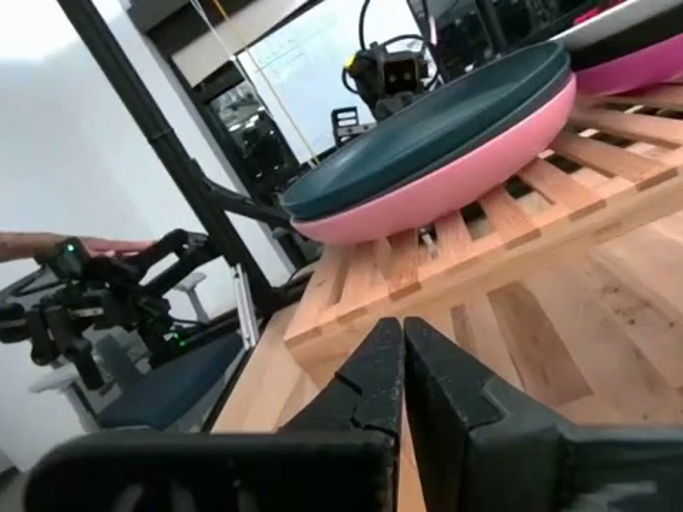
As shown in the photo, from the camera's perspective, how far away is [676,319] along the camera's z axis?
1.056 ft

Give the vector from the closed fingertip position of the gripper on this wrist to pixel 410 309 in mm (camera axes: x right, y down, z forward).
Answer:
(16, 5, 95)

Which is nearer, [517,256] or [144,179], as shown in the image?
[517,256]

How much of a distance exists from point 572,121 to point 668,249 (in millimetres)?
192

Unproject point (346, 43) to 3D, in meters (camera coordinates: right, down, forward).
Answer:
(0.039, -1.523, 3.301)

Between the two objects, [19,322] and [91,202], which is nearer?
[19,322]

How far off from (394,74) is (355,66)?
0.07m

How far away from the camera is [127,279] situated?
0.88 metres

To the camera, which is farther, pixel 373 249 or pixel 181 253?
pixel 181 253

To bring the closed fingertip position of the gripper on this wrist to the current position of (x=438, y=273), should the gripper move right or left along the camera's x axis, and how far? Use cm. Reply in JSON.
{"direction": "right", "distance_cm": 2.7}

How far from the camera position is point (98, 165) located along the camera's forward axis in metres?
2.81

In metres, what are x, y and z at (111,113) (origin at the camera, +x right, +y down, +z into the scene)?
(-1.426, -0.889, 2.915)

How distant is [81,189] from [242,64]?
1.60 m

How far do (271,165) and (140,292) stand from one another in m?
3.14

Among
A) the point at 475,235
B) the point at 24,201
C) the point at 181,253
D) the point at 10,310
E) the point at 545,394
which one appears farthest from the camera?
the point at 24,201

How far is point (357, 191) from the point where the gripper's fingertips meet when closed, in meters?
0.14

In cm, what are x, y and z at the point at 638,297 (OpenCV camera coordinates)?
(24.1, 3.4, 36.3)

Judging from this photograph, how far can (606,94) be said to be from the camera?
0.29 m

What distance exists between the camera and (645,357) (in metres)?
0.31

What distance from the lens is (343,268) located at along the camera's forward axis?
0.920 feet

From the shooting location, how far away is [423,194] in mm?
229

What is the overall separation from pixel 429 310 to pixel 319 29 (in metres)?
3.55

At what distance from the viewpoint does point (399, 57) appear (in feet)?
1.88

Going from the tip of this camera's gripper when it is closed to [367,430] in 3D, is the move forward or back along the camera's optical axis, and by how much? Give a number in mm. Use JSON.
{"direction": "back", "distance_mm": 51}

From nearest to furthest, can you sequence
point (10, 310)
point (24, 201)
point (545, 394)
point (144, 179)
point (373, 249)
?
point (373, 249) → point (545, 394) → point (10, 310) → point (24, 201) → point (144, 179)

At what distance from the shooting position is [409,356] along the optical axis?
8.7cm

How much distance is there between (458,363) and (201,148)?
4117 mm
